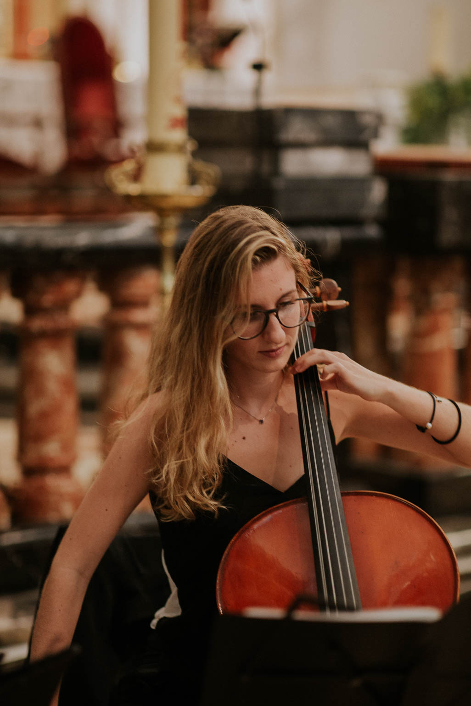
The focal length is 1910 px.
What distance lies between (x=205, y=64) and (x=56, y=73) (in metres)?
3.20

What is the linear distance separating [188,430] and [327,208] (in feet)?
10.7

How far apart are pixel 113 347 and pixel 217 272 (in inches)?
105

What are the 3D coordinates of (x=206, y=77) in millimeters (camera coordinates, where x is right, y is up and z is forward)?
(-185, 1750, 12153)

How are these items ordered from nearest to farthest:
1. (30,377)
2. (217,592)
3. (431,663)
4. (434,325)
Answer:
(431,663)
(217,592)
(30,377)
(434,325)

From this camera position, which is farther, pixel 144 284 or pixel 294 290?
pixel 144 284

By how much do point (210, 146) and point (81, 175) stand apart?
19.9 feet

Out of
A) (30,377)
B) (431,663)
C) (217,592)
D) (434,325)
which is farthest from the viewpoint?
(434,325)

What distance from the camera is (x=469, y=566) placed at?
257 inches

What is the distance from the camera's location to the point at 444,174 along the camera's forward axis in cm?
647

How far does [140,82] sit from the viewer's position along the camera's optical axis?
540 inches

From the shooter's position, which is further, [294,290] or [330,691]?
[294,290]

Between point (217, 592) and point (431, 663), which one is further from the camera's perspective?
point (217, 592)

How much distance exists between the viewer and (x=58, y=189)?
39.4 feet

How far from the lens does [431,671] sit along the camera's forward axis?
2.28 m

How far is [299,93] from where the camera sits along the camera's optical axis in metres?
20.4

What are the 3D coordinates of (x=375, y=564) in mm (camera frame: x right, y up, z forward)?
(214, -321, 2908)

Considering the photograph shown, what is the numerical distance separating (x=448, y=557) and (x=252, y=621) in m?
0.79

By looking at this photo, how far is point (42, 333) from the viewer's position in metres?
5.37

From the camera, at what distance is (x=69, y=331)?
543cm

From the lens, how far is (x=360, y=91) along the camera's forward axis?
2046cm

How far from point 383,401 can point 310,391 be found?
122 mm

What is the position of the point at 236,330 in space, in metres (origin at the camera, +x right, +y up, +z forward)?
(0.00, 0.03, 2.97)
